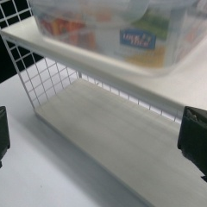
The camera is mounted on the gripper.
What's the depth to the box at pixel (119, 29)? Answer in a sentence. The camera depth at the box at pixel (119, 29) is 6.0 inches.
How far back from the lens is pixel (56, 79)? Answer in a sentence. From the viewpoint of this photo, pixel (56, 79) is 20.3 inches away.
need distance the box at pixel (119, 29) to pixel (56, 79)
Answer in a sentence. The real-world distance between the box at pixel (119, 29) and pixel (56, 79) is approximately 15.4 inches.
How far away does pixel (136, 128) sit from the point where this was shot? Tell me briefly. The z-distance from the camera to pixel (136, 128) is 14.1 inches.
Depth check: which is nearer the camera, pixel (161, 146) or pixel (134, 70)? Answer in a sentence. Of pixel (161, 146) and pixel (134, 70), the camera is closer to pixel (134, 70).
